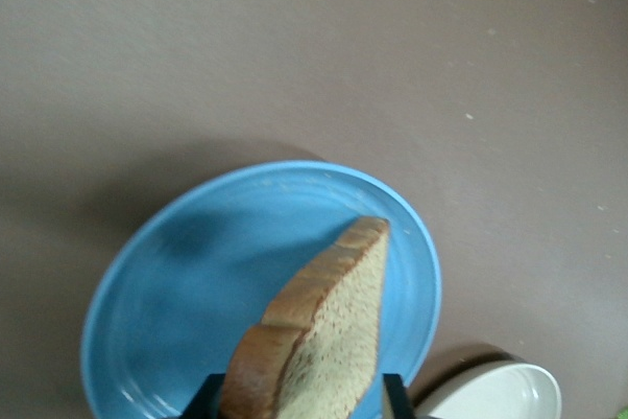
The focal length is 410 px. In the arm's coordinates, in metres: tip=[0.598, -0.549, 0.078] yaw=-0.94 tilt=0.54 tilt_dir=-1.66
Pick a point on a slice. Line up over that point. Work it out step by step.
Slice: at (315, 361)
Going straight down, the gripper lands at: (304, 392)
Error right in the picture ≈ -0.001 m
Error up in the picture ≈ 0.032 m
Picture right, in the arm's axes = (cos(yaw), sin(yaw)) = (cos(-0.94), sin(-0.94)) = (0.590, -0.808)
Picture up, in the arm's axes = (-sin(yaw), cos(yaw)) = (0.808, 0.590)
Move = error right × picture right + error up × picture up = -0.001 × (0.590, -0.808) + 0.032 × (0.808, 0.590) = (0.025, 0.020) m
Goal = tip + move = (0.598, -0.549) + (0.025, 0.020) = (0.623, -0.529) m
Length of the move = √(0.025² + 0.020²) = 0.032 m
Lined up to begin with (within 0.02 m)? 0.032 ≥ 0.02, so no
